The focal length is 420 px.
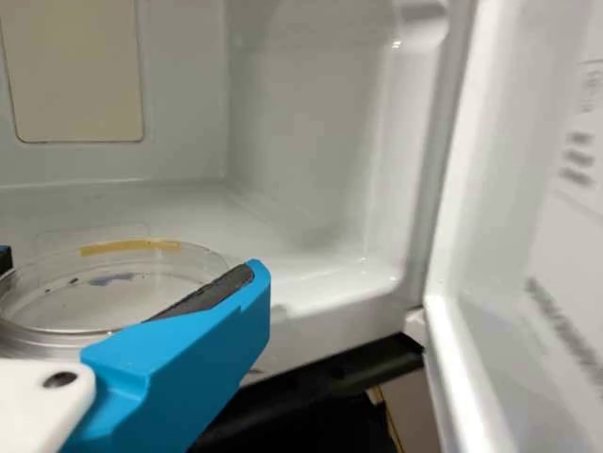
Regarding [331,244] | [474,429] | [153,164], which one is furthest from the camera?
[153,164]

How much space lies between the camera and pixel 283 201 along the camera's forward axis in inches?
12.97

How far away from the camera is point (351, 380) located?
0.233m

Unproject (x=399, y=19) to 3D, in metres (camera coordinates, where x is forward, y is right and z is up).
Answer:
(0.218, 0.050, 0.105)

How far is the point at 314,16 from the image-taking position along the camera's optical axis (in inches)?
10.79

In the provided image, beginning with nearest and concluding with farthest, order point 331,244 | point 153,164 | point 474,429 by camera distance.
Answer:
point 474,429, point 331,244, point 153,164

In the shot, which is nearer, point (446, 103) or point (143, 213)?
point (446, 103)

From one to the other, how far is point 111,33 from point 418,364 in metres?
0.331

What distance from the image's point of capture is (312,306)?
8.49 inches

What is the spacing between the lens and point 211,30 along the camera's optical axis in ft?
1.209

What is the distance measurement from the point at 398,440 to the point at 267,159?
220mm

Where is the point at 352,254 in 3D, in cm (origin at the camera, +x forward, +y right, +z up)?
(26.9, 3.3, -1.8)

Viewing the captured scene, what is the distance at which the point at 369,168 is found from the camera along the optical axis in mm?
250

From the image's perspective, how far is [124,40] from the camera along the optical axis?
343 mm

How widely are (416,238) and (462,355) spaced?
0.245 ft

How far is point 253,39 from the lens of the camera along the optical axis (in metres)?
0.339

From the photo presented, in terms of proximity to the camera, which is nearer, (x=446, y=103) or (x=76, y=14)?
(x=446, y=103)

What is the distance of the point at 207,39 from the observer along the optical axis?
1.212ft

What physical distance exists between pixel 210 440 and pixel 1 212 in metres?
0.221

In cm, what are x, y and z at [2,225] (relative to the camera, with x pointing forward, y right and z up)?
(27.5, -19.3, 0.0)

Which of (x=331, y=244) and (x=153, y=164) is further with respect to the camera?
(x=153, y=164)

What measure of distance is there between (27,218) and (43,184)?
80mm

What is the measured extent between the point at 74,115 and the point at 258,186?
0.519ft
